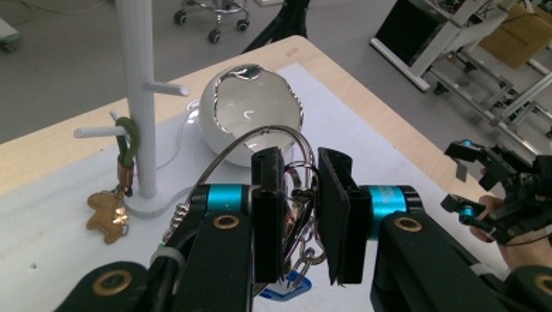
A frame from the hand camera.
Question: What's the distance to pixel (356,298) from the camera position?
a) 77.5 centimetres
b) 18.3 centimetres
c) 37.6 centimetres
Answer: c

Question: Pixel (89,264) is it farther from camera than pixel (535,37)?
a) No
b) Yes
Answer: a

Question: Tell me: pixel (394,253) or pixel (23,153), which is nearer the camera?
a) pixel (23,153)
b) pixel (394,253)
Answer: b

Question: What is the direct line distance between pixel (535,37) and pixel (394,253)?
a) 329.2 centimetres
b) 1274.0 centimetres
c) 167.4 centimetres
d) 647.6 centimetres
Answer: a

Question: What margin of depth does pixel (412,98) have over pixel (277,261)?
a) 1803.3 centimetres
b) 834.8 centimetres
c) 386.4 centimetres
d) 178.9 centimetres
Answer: d

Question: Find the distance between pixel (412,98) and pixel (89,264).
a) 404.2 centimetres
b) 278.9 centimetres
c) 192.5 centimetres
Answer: c

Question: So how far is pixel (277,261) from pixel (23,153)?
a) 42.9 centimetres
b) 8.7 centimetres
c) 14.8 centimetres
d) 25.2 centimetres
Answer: a

